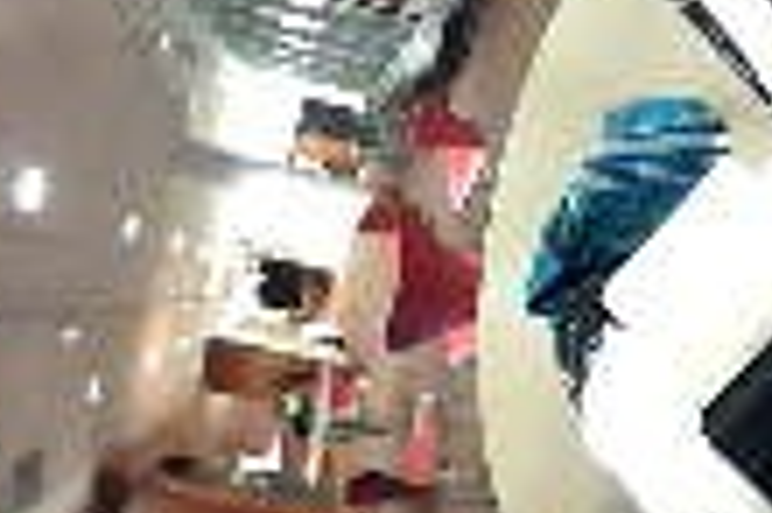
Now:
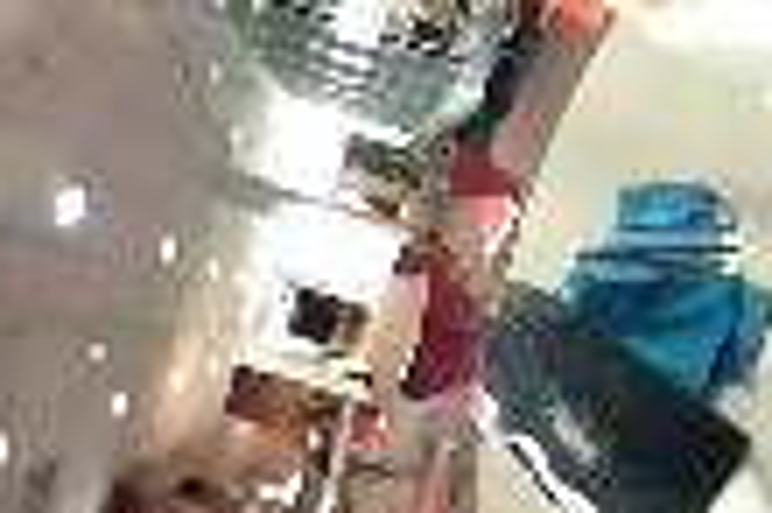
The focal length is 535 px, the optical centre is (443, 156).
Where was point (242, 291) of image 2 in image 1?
[207, 265]
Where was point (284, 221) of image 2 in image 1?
[244, 191]
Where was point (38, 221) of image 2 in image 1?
[2, 209]
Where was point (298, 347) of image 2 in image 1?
[267, 317]
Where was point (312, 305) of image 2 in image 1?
[276, 274]
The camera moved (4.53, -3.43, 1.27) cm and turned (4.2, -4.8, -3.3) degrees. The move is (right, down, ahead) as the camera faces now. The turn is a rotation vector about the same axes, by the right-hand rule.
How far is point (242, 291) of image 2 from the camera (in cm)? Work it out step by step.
Same point in image 1: (207, 265)
Lens distortion: too large to triangulate
Estimated depth ≈ 578.3 cm
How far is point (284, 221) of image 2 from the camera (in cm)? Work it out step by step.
Same point in image 1: (244, 191)
Lens distortion: small
Without the rotation = (244, 191) rotated by (-4.2, 4.8, 3.3) degrees = (290, 219)
Parallax in x = 290 - 284 = 6 px, too small to triangulate
Estimated depth ≈ 570.7 cm
